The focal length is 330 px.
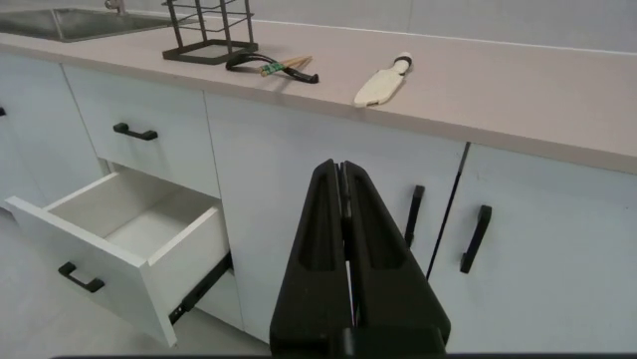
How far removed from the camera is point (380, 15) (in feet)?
3.066

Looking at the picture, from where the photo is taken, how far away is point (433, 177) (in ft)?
1.487

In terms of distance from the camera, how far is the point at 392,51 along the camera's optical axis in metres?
0.712

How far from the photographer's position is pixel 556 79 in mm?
573

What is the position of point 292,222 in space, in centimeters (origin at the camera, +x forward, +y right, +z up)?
(60.6, -4.1, -8.2)

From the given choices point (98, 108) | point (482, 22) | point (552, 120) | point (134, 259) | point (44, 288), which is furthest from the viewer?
point (44, 288)

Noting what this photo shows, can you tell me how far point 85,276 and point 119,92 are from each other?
14.58 inches

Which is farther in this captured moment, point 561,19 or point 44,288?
point 44,288

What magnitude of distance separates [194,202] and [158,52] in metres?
0.406

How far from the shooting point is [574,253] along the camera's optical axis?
0.430 meters

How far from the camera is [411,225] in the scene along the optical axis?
1.569ft

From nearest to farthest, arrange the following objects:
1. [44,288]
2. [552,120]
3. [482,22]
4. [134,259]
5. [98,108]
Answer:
[552,120] → [134,259] → [98,108] → [482,22] → [44,288]

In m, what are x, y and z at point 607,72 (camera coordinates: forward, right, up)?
(0.624, 0.569, 0.206)

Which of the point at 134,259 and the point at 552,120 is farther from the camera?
the point at 134,259

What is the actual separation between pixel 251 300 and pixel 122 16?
3.402 feet

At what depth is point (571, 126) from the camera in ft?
1.315

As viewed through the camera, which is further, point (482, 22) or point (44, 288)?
point (44, 288)

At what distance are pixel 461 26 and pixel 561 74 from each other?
1.151ft

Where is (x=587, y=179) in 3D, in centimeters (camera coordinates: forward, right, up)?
(37.7, 32.1, -0.1)

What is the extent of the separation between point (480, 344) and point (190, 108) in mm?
672

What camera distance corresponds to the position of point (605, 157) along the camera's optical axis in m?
0.350

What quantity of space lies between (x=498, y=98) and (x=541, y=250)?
22.5 centimetres

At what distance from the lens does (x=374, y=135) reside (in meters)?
0.450
